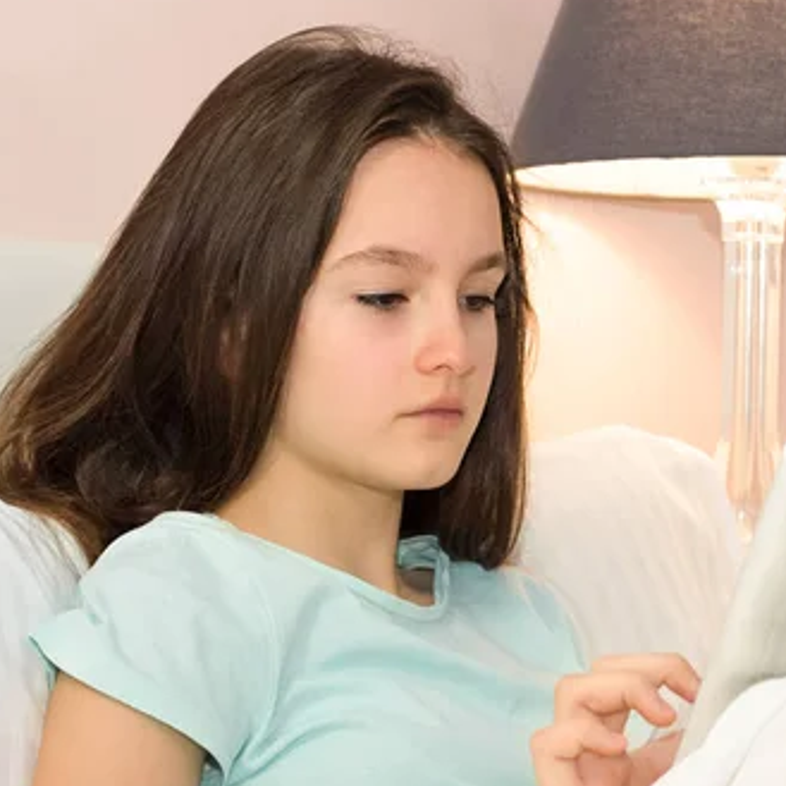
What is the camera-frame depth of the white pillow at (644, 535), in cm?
151.6
